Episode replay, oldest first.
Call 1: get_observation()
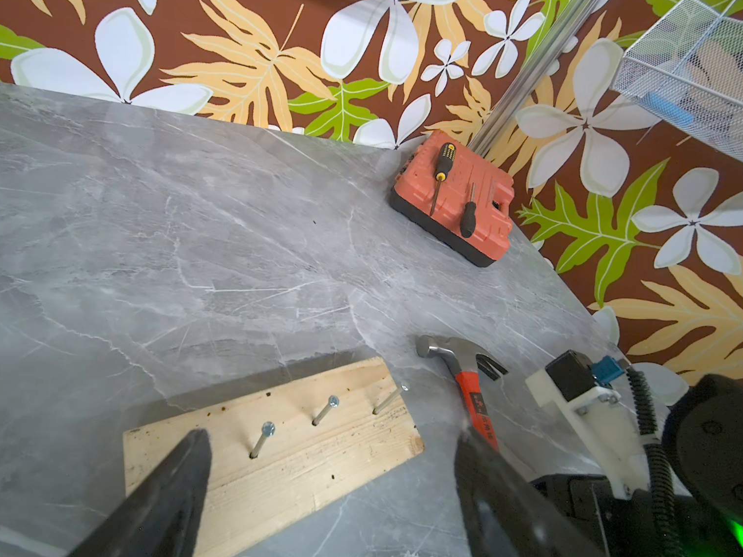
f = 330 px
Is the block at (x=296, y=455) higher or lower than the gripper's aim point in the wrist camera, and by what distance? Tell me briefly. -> A correction of 123 mm down.
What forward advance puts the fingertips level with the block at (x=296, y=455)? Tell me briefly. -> 83 mm forward.
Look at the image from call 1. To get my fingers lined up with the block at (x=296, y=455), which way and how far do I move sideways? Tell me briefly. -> 23 mm to the left, approximately.
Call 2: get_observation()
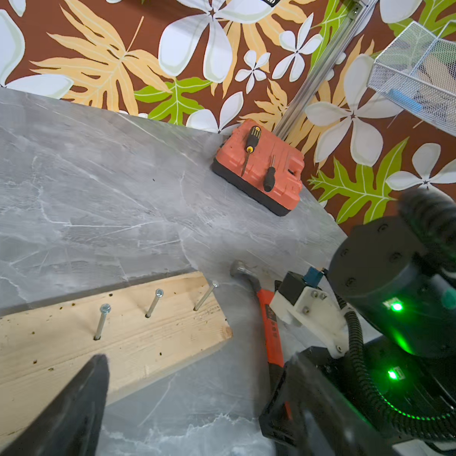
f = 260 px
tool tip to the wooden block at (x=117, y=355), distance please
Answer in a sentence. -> I'd put it at 142 mm.
